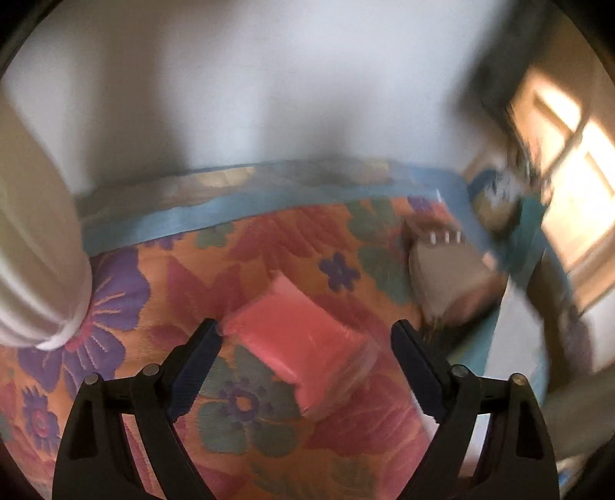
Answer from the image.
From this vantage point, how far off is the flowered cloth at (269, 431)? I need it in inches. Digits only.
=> 3.7
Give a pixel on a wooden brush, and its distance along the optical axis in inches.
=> no wooden brush in view
